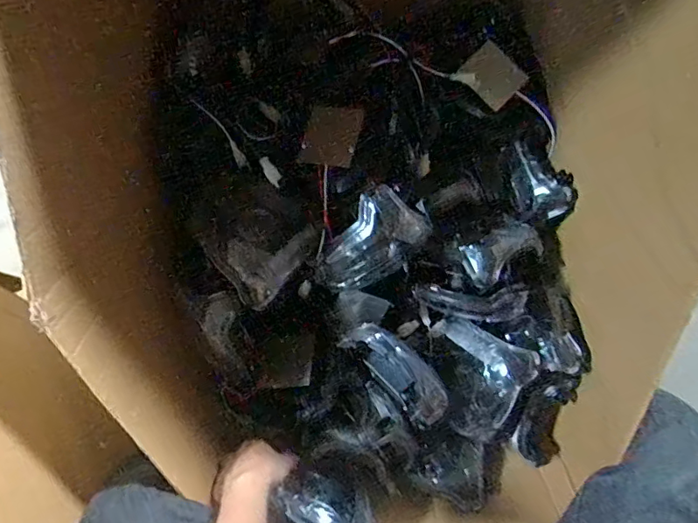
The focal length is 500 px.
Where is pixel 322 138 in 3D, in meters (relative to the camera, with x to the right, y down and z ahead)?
(-0.032, -0.148, 0.596)

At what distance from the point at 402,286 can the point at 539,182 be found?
7.99 inches

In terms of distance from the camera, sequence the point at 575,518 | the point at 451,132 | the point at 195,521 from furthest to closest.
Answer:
the point at 451,132 → the point at 575,518 → the point at 195,521

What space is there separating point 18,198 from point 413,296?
41.2 centimetres

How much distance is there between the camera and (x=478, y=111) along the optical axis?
614 millimetres

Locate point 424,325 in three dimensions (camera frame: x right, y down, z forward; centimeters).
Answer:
(9.7, 8.2, 63.4)

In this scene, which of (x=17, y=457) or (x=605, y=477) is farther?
(x=605, y=477)

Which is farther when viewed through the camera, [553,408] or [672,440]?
[553,408]

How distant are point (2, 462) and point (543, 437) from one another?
553mm

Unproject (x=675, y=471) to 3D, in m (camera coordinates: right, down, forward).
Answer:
(0.314, 0.202, 0.477)

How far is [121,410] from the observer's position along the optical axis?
40.7cm

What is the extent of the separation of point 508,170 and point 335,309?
27.3 cm

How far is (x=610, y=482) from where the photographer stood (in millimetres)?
488

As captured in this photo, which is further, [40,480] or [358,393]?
[358,393]

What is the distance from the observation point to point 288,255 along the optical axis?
0.548 meters

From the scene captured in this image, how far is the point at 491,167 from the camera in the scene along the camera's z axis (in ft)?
2.047

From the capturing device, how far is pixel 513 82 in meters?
0.592

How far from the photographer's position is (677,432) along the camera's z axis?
49.7 cm

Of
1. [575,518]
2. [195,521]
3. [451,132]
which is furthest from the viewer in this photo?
[451,132]

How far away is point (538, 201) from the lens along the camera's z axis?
23.31 inches

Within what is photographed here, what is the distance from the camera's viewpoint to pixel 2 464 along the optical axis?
38.6 cm

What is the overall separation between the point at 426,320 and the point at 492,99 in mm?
285

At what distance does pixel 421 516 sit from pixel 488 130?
478mm
